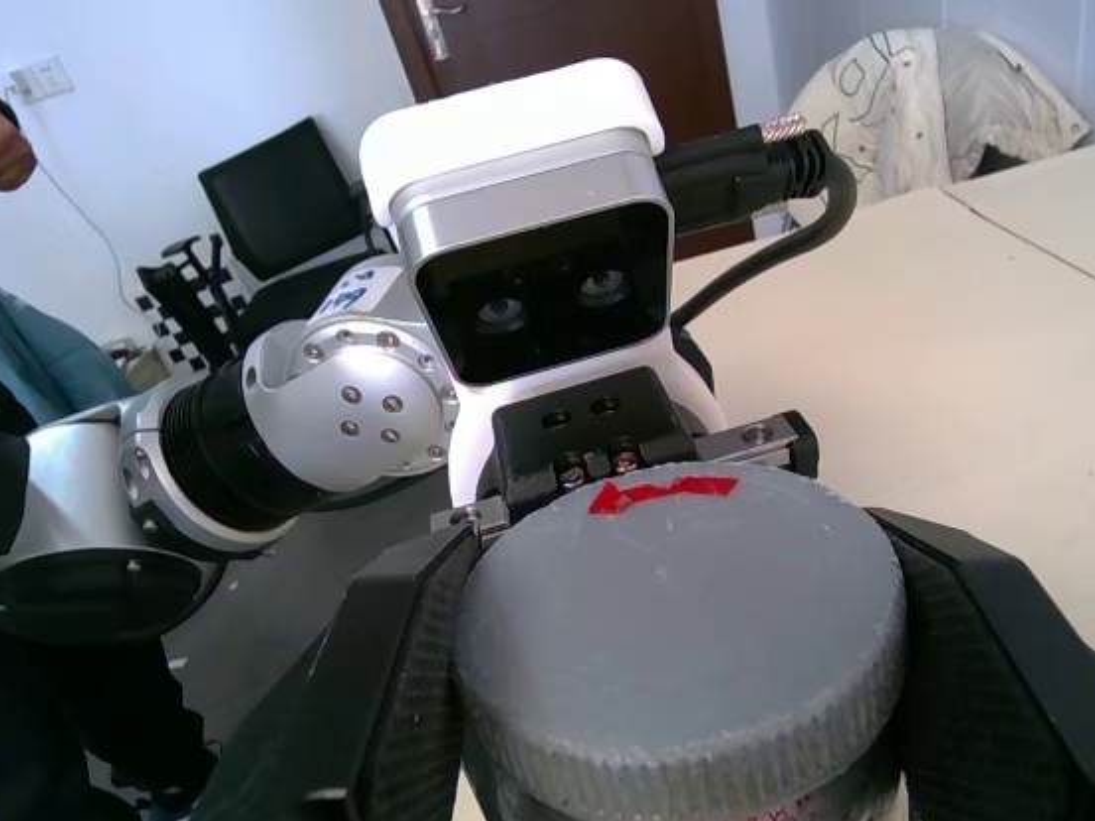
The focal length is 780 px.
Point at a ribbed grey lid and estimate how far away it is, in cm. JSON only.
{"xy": [683, 659], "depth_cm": 7.6}
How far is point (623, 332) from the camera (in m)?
0.151
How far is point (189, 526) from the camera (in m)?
0.251
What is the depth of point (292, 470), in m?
0.239
